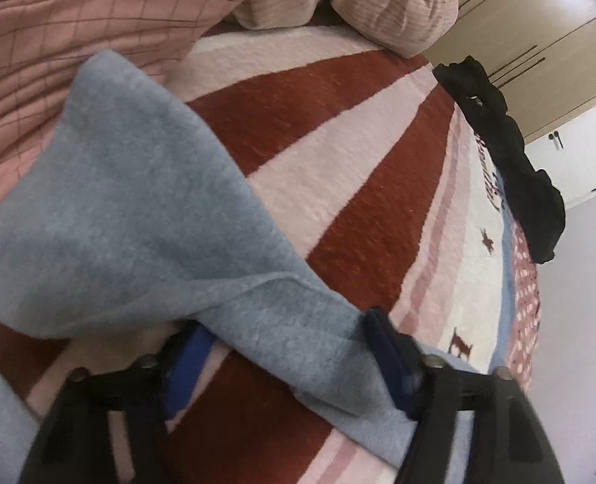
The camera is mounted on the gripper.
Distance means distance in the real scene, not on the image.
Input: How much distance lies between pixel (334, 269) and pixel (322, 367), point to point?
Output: ~7.1 cm
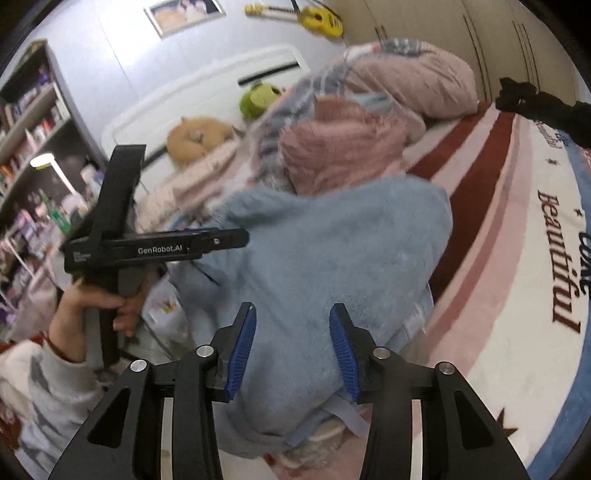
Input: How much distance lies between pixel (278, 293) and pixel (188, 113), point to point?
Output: ~130.6 cm
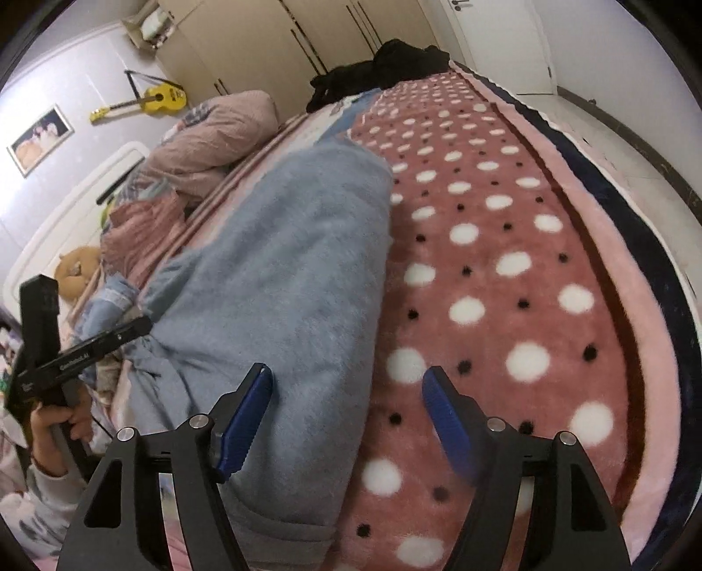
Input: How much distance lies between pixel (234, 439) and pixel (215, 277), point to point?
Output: ~12.4 cm
